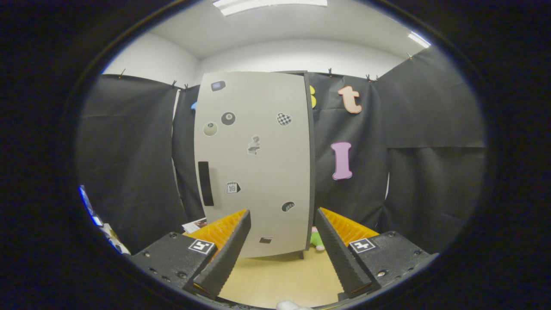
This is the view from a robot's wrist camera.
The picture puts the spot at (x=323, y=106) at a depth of 99.3 centimeters.
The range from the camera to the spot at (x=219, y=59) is 115.0 centimeters.
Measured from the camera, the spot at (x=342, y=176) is 96.8 centimeters away.
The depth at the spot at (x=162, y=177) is 81.0 centimeters.
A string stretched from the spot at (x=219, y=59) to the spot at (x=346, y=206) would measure 224.2 centimeters.
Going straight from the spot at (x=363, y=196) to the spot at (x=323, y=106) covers 89.2 centimeters.
